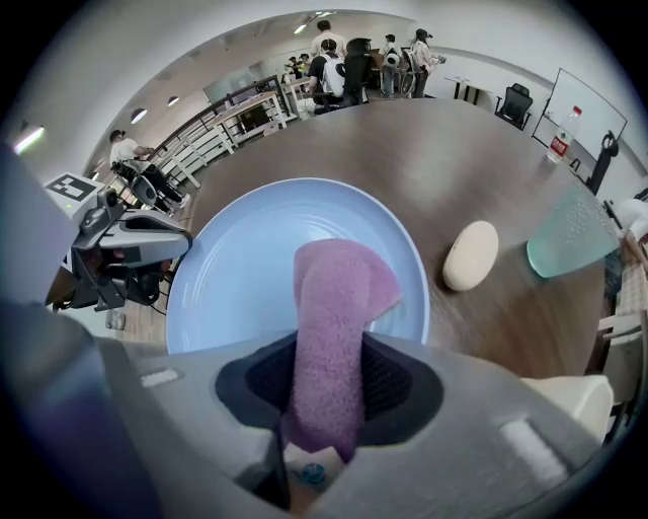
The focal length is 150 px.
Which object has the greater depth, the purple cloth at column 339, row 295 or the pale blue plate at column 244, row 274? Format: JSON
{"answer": "pale blue plate"}
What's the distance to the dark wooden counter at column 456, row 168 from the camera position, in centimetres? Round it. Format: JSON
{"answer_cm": 17}
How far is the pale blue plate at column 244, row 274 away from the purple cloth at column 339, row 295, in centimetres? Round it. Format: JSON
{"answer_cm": 12}
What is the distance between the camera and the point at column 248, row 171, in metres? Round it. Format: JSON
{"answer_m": 0.28}
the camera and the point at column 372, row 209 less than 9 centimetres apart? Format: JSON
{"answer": false}
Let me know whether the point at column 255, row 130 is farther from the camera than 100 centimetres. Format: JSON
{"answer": true}
